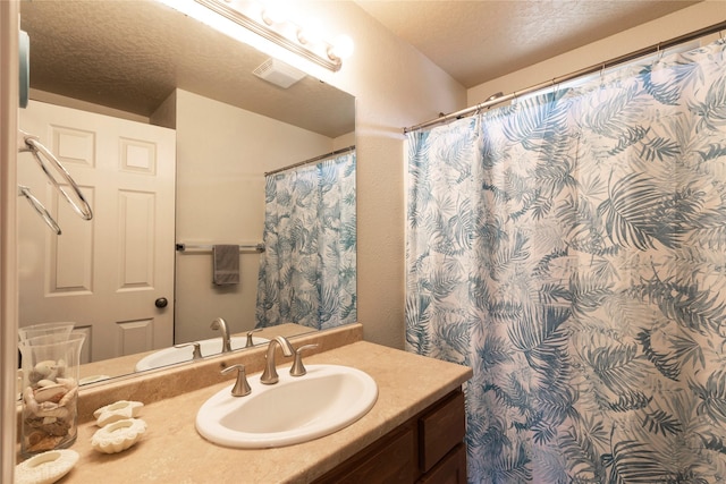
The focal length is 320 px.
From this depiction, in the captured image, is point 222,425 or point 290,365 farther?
point 290,365

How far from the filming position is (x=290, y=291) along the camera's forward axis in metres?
1.25

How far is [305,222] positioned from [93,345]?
0.78 meters

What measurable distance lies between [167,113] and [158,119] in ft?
0.12

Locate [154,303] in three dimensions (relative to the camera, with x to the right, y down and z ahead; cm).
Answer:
(-61, 18, 92)

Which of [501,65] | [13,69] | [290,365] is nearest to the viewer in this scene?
[13,69]

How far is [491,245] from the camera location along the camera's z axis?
141 centimetres

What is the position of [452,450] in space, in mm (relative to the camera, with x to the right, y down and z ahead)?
(280, 657, 992)

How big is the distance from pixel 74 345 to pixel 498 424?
4.99 ft

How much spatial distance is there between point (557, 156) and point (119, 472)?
1561mm

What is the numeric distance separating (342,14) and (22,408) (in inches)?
64.6

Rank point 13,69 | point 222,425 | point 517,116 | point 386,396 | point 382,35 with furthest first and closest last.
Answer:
point 382,35 > point 517,116 > point 386,396 > point 222,425 > point 13,69

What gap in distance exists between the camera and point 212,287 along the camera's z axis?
1.05m

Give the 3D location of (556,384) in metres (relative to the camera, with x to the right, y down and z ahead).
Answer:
(0.75, 0.55, 1.22)

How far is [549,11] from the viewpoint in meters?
1.47

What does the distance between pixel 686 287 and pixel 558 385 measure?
54 centimetres

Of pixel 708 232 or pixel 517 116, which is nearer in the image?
pixel 708 232

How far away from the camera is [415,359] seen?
1.15 m

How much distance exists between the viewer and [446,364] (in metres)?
1.10

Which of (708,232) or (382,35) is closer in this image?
(708,232)

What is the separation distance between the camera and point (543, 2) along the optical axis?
55.6 inches

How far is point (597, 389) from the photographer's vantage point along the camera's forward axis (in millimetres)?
1132

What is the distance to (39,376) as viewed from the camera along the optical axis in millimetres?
642
